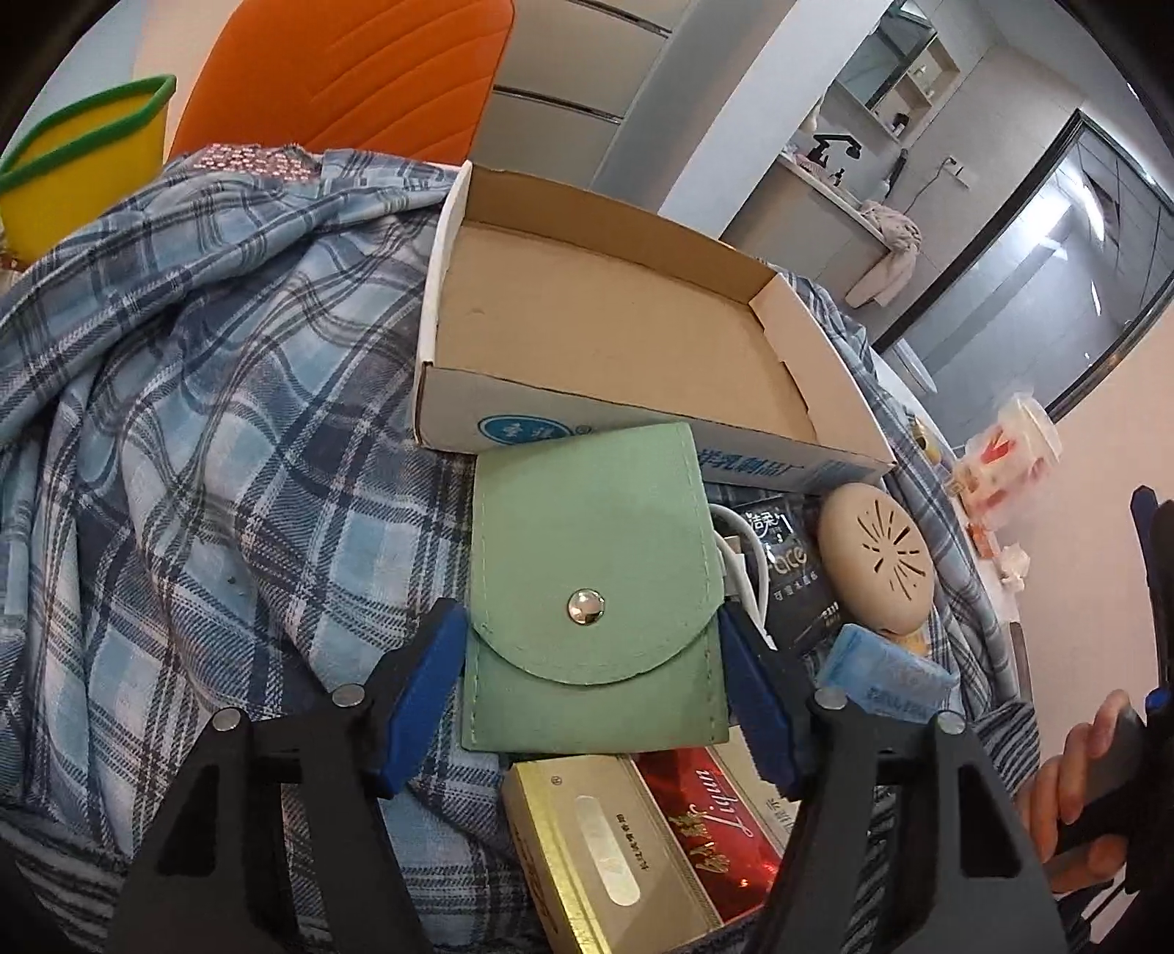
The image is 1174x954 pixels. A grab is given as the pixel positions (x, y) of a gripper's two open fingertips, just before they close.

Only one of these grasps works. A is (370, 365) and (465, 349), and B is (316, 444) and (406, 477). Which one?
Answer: A

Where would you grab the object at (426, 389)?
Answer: [[386, 305], [462, 298]]

